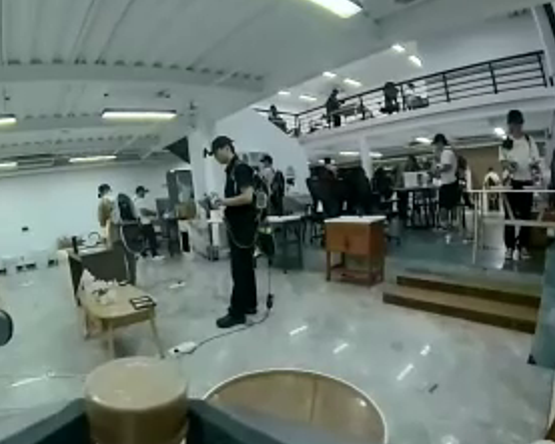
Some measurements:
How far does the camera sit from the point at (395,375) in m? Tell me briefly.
1.86 m.
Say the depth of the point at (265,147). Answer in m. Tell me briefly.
Maybe 6.00 m.
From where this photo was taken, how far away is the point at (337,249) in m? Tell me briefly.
Estimated at 3.77 m.
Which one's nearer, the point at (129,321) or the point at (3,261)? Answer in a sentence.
That's the point at (129,321).
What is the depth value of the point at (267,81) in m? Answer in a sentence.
The point at (267,81) sits about 4.44 m away.
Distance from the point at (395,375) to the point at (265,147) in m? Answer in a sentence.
It's about 4.86 m.
